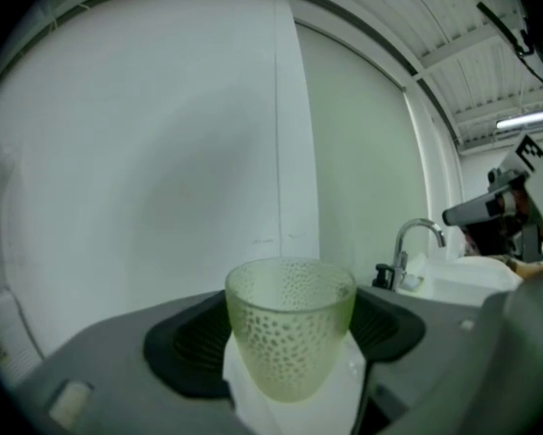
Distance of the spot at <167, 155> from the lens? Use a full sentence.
Looking through the camera, the spot at <167, 155> is about 25.4cm away.
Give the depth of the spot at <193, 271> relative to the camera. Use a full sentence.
Looking through the camera, the spot at <193, 271> is about 26.5cm away.
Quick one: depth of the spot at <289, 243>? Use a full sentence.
The distance from the camera to the spot at <289, 243> comes out to 33.9cm.
